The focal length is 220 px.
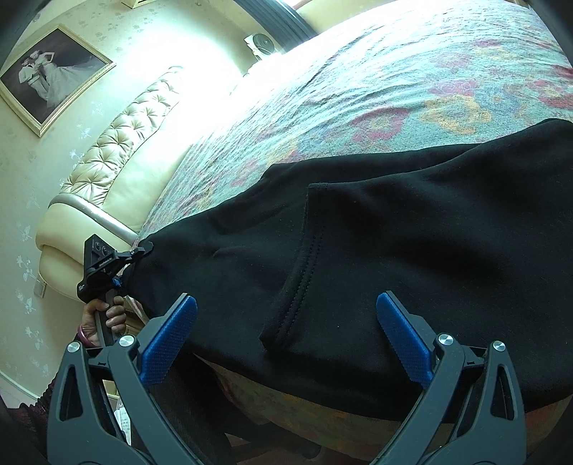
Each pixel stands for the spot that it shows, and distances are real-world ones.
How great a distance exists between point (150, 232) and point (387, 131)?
2.978ft

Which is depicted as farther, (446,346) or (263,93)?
(263,93)

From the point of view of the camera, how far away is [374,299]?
0.430 ft

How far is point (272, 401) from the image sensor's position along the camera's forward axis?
15.5 centimetres

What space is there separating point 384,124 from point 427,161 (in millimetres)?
112

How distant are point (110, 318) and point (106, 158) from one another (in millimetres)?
1040

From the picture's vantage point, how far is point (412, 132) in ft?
0.649

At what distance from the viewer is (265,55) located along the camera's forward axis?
1.986 meters

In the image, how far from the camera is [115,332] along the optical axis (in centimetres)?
21.4

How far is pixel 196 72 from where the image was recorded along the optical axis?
50.66 inches

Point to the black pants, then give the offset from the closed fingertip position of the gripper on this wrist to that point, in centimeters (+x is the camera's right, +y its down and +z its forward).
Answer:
(394, 229), offset (7.4, -3.8, 1.2)

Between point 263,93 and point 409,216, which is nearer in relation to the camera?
point 409,216

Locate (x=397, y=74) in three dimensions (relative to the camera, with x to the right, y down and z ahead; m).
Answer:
(0.189, -0.269, 0.271)

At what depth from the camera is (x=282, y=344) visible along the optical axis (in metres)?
0.141

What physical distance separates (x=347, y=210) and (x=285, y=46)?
123.12 inches

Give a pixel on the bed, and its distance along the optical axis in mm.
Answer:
(358,93), 315 mm

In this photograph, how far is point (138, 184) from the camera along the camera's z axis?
900 millimetres

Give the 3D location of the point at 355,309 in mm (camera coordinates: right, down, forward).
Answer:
(45, 51, 134)

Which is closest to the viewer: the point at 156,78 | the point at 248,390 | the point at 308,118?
the point at 248,390
